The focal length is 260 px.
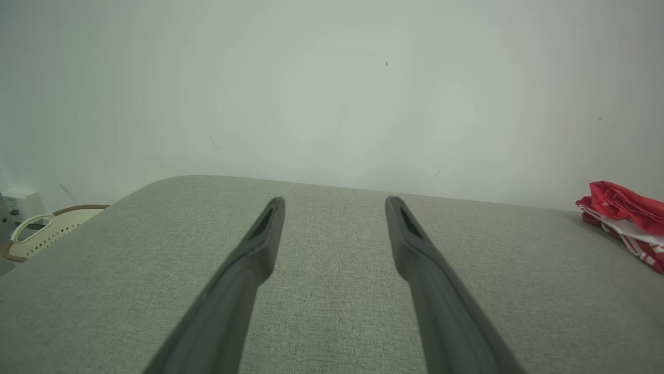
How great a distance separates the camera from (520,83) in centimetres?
55.6

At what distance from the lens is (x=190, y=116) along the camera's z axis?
595 millimetres

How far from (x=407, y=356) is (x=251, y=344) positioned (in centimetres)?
12.3

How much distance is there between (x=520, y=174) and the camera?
635 millimetres

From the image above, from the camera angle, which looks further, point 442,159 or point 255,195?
point 442,159

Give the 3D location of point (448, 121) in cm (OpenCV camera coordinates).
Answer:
(27.7, -13.9, 59.0)

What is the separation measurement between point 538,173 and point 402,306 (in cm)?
62.9

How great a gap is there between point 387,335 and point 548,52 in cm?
67.9

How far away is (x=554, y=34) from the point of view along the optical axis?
51.8 centimetres

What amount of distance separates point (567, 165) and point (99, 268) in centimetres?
93.1

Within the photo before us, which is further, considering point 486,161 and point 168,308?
point 486,161

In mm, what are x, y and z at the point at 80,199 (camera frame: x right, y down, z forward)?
(-700, 52, 680)

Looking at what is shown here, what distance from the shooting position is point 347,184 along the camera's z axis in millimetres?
651

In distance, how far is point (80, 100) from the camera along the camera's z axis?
583 mm

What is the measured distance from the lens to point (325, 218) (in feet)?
1.187

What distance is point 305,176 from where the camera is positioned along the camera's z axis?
0.644 m

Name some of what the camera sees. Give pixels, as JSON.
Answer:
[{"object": "cream basket", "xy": [42, 233]}]

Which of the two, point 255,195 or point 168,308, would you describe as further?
point 255,195
